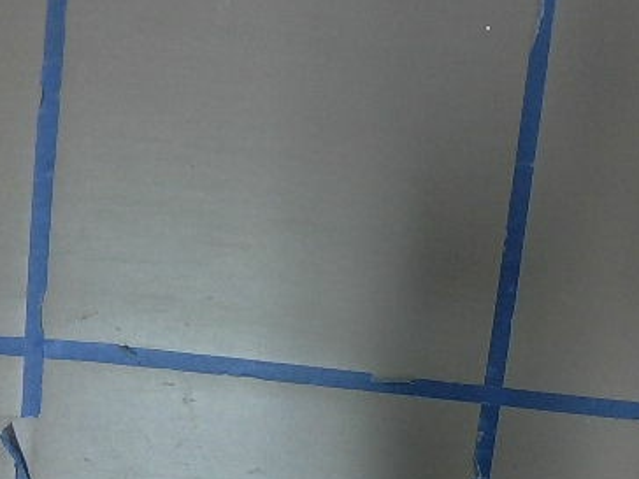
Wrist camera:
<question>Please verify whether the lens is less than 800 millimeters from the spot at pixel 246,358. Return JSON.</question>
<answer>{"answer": true}</answer>
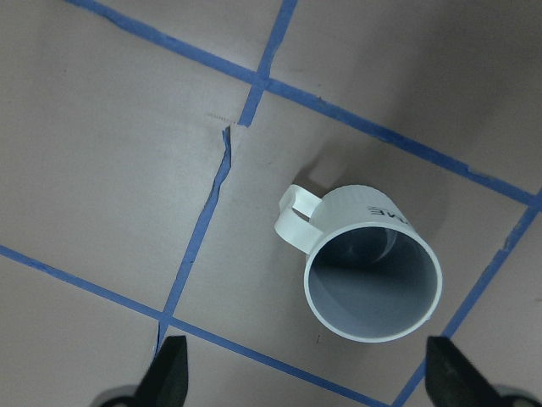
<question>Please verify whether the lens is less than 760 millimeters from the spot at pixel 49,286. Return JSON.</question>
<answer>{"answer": true}</answer>
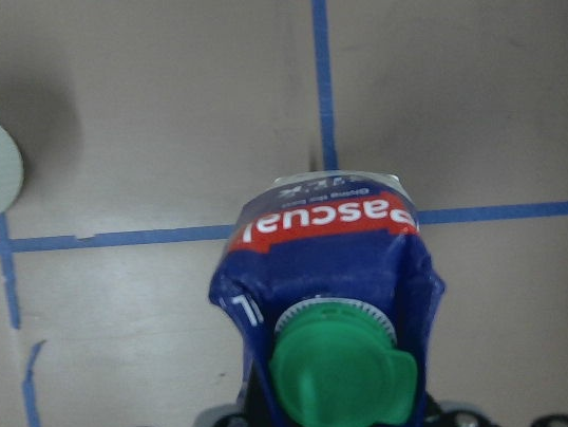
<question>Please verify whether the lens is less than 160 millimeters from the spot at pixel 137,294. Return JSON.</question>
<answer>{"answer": false}</answer>
